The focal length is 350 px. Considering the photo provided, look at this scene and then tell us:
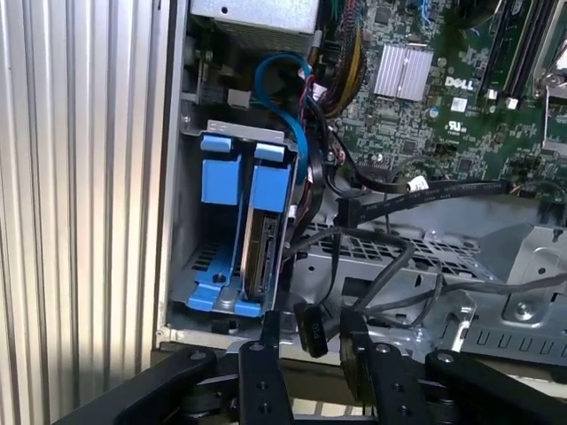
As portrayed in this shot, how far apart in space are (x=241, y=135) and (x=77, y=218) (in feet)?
0.905

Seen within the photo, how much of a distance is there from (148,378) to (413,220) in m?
0.323

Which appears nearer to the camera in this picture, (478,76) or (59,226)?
(478,76)

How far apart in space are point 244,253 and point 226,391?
0.431ft

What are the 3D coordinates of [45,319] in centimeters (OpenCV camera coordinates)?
(-28.8, 12.4, 41.8)

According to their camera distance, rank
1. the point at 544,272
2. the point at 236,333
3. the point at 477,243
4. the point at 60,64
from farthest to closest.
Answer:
the point at 477,243
the point at 60,64
the point at 544,272
the point at 236,333

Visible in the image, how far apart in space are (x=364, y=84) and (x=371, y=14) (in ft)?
0.186

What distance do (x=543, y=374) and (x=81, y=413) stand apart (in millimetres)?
361

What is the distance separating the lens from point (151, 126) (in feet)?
1.156

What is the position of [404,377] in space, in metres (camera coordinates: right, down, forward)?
(0.032, 0.043, 0.092)

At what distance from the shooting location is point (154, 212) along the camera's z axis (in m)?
0.378

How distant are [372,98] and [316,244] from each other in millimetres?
143

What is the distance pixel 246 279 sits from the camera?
0.232 m

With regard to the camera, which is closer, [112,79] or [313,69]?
[313,69]

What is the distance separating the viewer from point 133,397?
0.275ft

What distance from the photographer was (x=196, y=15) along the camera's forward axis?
0.570 ft

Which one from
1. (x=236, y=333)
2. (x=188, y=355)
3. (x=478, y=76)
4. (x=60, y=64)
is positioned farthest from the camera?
(x=60, y=64)

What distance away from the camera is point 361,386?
0.360ft

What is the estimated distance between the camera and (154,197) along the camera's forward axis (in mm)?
373

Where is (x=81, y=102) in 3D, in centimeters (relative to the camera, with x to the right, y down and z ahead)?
(-20.1, -11.3, 34.4)

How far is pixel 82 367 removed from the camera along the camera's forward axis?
1.437 ft

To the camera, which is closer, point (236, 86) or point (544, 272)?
point (236, 86)

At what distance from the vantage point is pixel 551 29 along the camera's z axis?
29.4 centimetres
